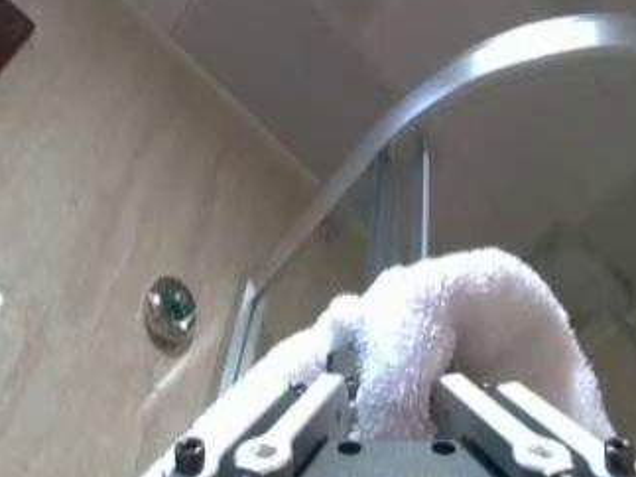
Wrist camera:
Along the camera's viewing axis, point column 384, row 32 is 1.303 m out.
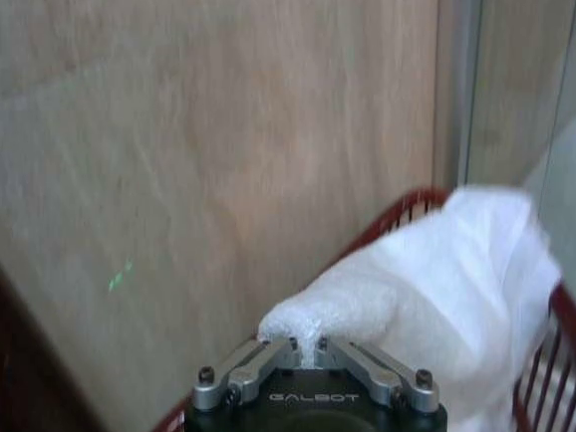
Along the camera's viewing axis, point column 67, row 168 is 0.203 m out.
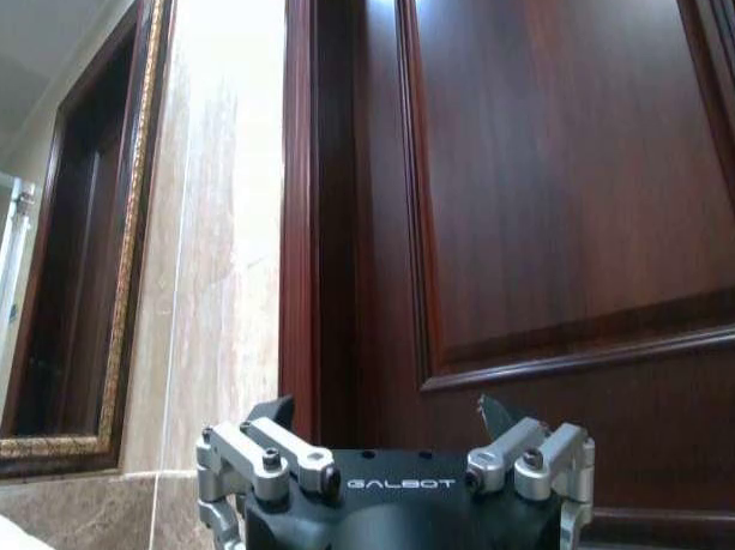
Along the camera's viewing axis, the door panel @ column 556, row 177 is 0.530 m out.
